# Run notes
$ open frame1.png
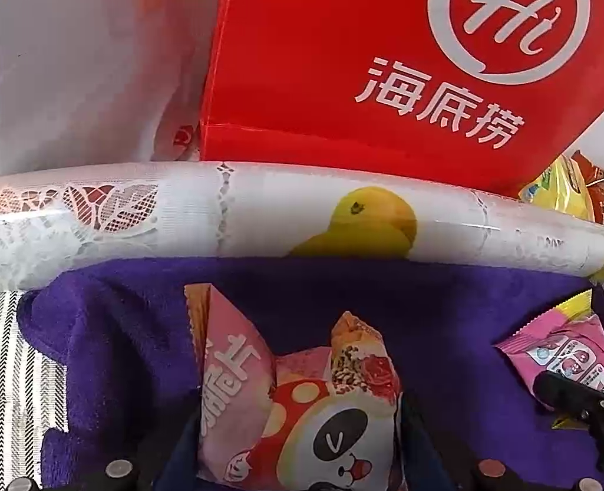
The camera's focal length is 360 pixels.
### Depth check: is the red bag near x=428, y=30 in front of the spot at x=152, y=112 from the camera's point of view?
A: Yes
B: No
A: Yes

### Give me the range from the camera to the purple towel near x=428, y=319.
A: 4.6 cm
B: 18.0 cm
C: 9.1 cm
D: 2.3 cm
B: 18.0 cm

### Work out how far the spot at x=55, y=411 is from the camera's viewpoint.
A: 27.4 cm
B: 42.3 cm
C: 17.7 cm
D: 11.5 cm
D: 11.5 cm

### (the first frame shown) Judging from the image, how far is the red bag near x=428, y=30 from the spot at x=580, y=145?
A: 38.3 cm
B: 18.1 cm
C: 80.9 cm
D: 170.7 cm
A: 38.3 cm

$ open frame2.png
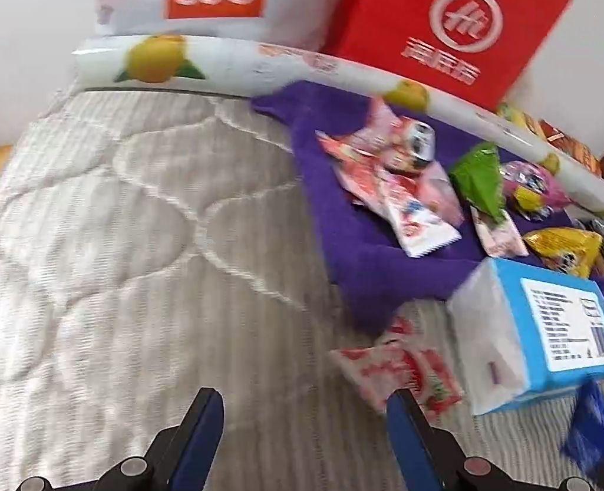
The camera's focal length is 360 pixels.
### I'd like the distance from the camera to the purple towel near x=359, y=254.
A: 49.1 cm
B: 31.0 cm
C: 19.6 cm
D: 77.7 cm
C: 19.6 cm

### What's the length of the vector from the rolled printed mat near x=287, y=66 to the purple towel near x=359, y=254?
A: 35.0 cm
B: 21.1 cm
B: 21.1 cm

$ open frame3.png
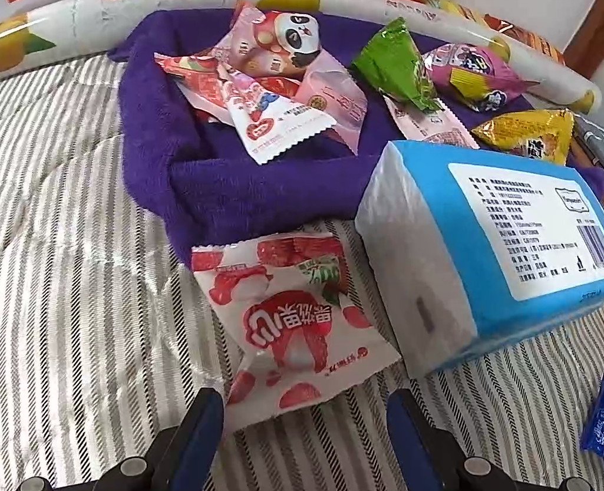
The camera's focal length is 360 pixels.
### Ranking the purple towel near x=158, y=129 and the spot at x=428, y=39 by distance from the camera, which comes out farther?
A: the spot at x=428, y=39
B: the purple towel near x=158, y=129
A: the spot at x=428, y=39

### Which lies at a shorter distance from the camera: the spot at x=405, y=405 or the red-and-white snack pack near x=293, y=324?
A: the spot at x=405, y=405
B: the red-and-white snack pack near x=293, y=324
A: the spot at x=405, y=405

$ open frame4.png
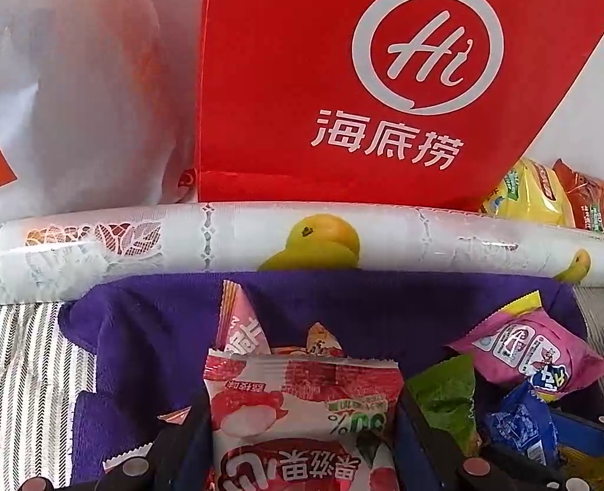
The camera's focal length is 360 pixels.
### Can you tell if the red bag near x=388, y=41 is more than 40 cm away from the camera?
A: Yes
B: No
B: No

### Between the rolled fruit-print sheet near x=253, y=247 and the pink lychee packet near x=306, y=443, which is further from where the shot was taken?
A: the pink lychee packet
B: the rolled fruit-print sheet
B: the rolled fruit-print sheet

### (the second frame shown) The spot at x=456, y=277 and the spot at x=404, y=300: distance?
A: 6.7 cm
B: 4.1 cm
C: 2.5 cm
B: 4.1 cm

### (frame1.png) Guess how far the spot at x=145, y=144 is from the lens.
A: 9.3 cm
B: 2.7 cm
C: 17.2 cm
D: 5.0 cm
C: 17.2 cm

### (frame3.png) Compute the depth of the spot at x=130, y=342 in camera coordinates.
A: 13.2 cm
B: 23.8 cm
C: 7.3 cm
A: 13.2 cm

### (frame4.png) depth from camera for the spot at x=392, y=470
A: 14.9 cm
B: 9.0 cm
B: 9.0 cm

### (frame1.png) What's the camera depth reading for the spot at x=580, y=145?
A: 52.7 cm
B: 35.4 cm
B: 35.4 cm

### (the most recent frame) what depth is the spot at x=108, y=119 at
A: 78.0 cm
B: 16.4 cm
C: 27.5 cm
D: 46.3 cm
B: 16.4 cm

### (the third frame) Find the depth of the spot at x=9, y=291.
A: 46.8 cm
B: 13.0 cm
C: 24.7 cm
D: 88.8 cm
B: 13.0 cm

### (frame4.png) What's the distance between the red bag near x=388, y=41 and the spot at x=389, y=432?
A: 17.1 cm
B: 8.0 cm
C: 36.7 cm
A: 17.1 cm

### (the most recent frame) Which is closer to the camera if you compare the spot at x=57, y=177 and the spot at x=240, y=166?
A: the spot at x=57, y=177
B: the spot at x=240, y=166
A: the spot at x=57, y=177

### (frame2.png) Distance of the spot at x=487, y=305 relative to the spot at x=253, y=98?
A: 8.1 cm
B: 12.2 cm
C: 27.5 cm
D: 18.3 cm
C: 27.5 cm

